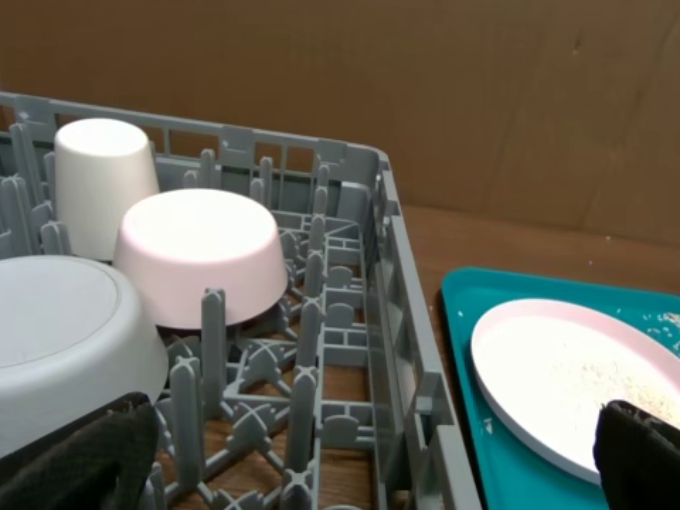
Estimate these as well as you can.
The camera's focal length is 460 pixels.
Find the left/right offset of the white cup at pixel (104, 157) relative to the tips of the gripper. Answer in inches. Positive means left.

+7.1

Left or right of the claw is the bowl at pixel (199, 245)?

left

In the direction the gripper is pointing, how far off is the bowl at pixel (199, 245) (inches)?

7.2

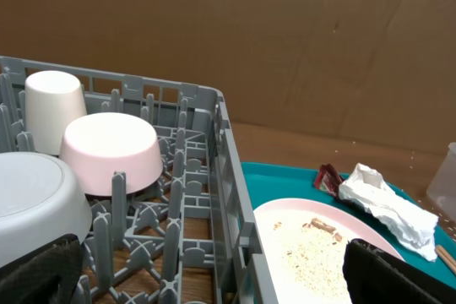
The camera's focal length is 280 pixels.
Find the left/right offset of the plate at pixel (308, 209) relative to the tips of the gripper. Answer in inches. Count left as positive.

-4.8

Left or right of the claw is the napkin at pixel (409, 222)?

right

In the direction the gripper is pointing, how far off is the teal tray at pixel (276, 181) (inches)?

12.0

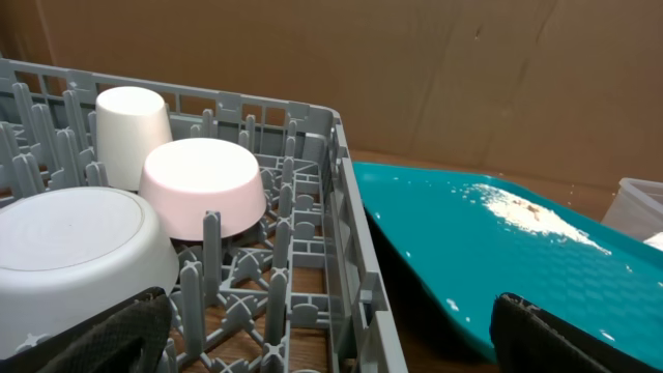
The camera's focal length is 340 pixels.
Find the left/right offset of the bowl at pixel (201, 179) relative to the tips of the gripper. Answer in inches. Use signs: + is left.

+4.3

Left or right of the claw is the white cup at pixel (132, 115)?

left

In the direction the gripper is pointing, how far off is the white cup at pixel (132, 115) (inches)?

8.9

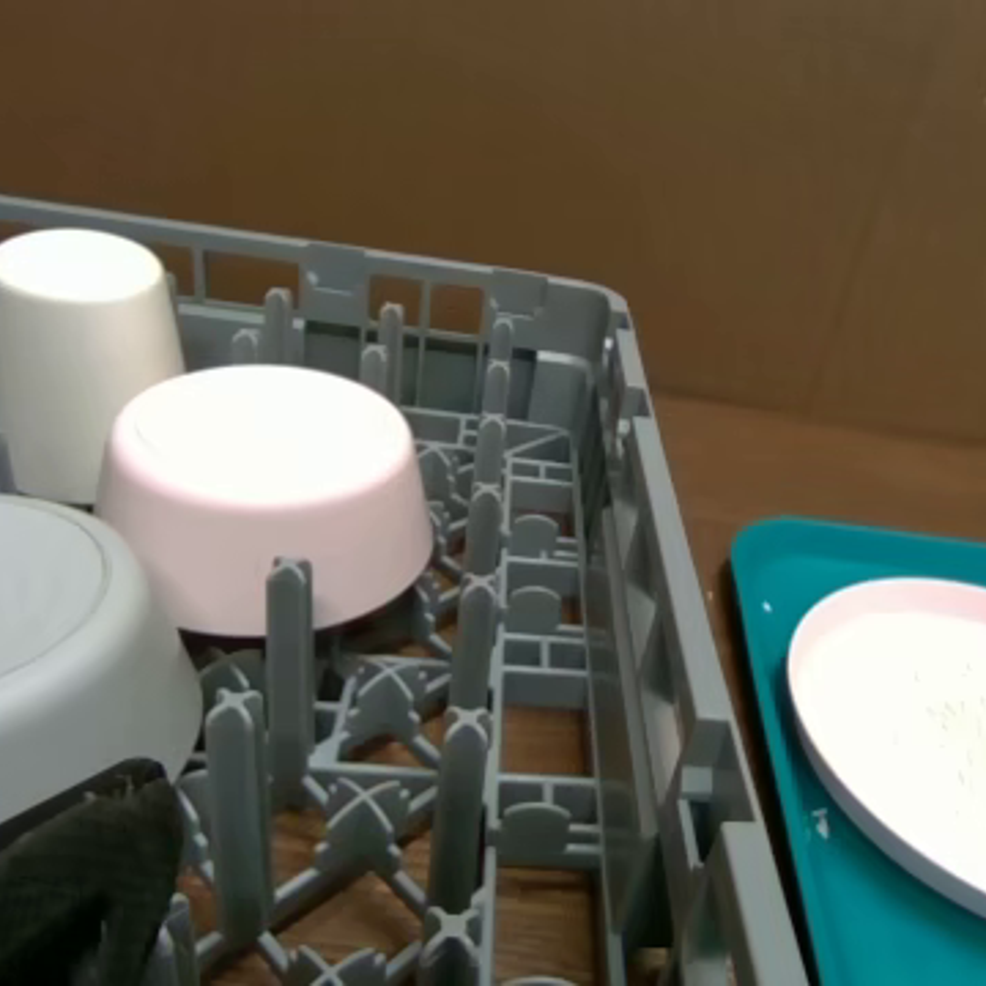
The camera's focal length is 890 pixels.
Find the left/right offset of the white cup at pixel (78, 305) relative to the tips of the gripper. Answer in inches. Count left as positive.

+7.1

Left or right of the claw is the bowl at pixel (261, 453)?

left

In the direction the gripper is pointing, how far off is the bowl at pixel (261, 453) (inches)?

7.7

